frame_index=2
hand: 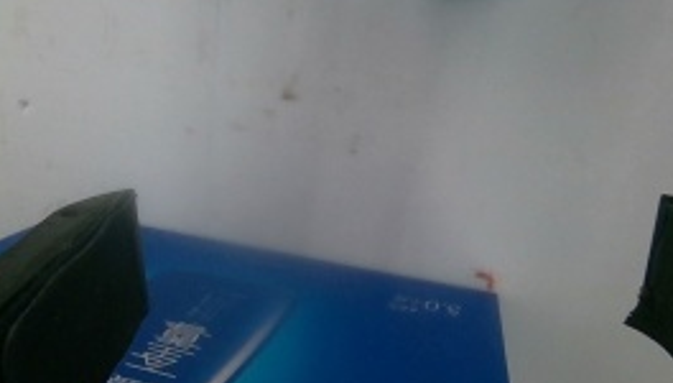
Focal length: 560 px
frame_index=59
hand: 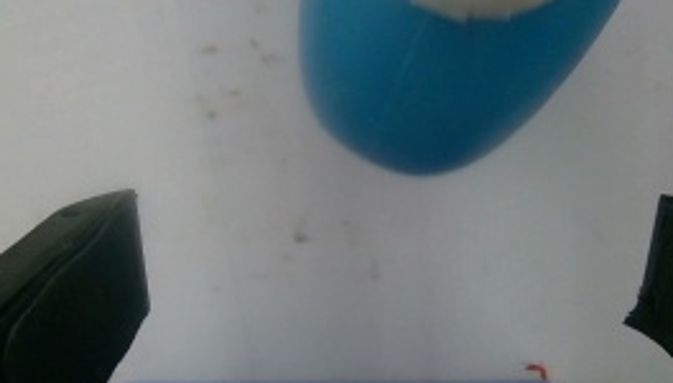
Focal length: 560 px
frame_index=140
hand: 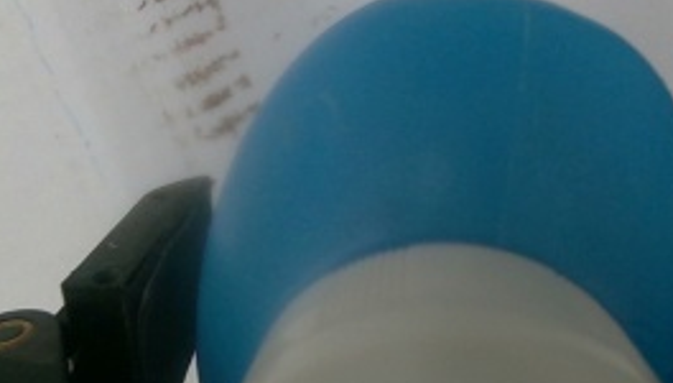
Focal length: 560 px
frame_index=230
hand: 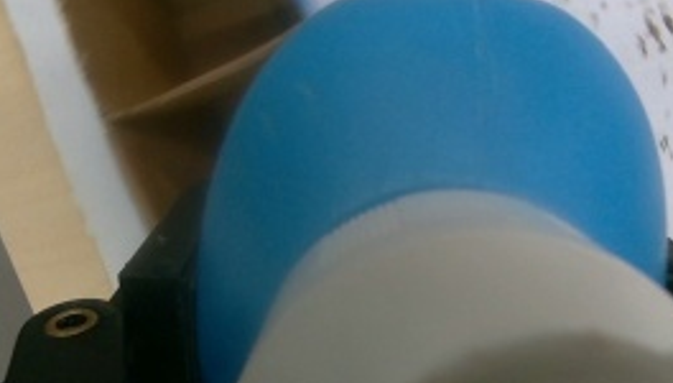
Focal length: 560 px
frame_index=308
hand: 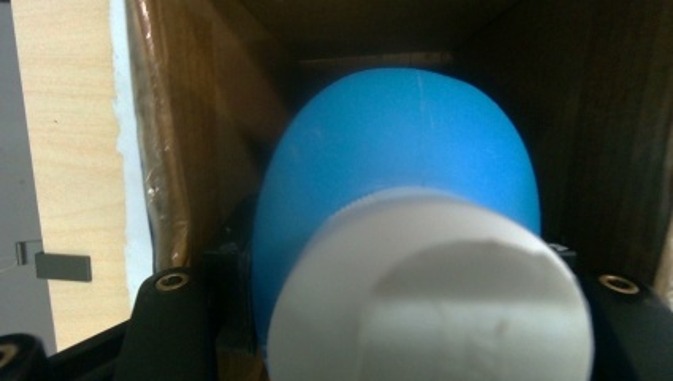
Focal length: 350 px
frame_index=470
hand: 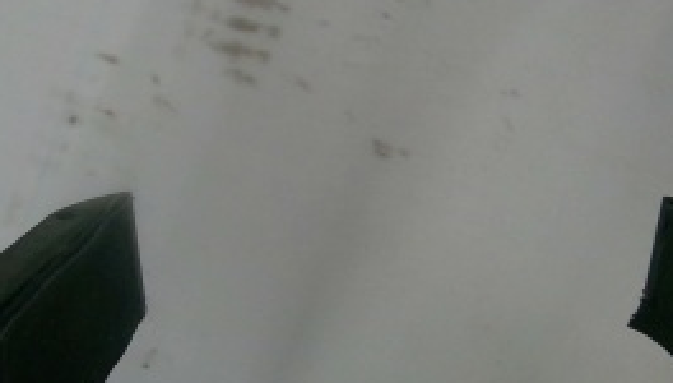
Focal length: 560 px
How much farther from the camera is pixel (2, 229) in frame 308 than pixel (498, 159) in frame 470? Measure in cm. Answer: 6.1
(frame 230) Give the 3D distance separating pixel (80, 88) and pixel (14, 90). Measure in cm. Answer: 6.0
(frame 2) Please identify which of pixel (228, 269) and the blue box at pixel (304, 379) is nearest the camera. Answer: blue box at pixel (304, 379)
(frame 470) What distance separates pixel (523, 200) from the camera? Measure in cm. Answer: 23.9
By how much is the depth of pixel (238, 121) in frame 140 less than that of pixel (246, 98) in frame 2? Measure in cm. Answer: 6.0
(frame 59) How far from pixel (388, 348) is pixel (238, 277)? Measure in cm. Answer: 8.8
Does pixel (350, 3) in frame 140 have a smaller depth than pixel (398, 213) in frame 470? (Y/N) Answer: Y
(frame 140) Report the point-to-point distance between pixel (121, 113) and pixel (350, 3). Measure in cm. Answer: 10.3
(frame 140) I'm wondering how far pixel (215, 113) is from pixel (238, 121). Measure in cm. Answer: 1.0
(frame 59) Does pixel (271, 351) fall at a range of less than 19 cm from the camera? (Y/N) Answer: N
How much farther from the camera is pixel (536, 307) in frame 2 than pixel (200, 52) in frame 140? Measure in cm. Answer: 6.6
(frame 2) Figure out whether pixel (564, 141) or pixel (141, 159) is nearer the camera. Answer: pixel (564, 141)
